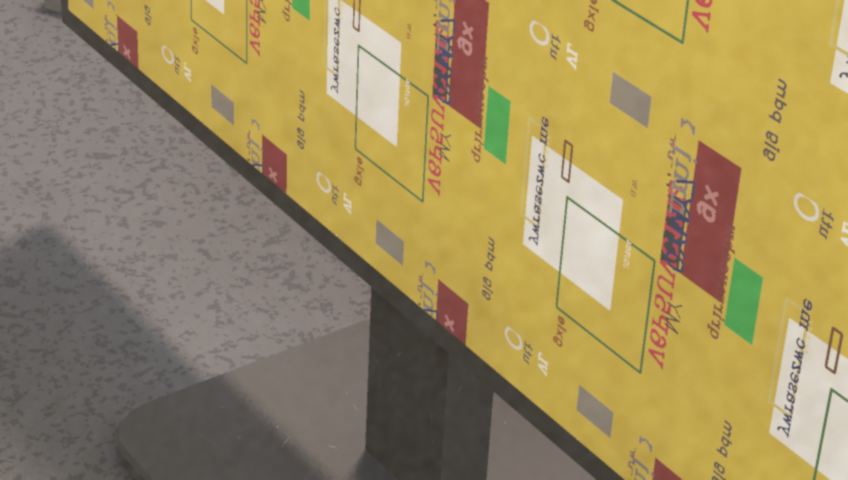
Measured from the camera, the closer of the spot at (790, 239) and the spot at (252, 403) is the spot at (790, 239).
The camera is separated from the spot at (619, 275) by 70.9cm.
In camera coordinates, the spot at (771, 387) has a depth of 65.9cm.
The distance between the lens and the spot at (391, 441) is 90.0cm.
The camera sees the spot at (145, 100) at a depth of 118.9cm.
